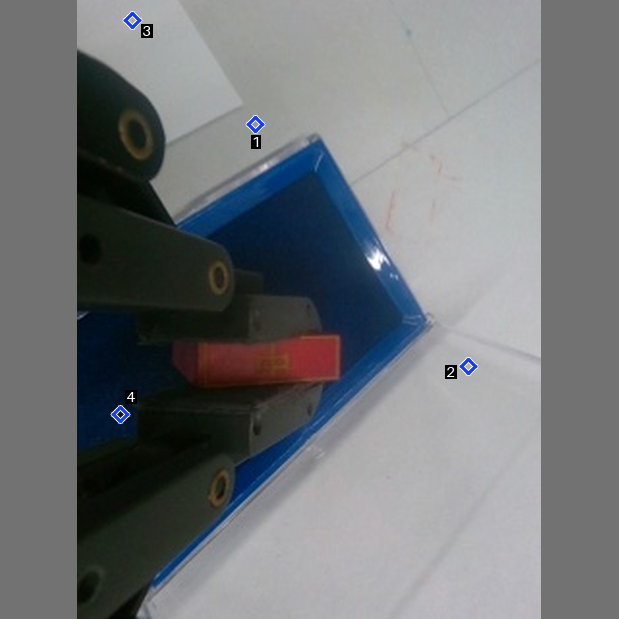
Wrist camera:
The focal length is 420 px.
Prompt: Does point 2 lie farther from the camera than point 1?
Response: yep

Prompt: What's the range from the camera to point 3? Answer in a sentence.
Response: The distance from the camera to point 3 comes out to 141 millimetres.

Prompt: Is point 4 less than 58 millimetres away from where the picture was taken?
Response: nope

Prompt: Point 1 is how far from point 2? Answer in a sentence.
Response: Measured point to point, point 2 and point 1 are 142 millimetres apart.

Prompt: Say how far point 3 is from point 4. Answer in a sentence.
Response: In the real scene, point 3 and point 4 are separated by 128 millimetres, point to point.

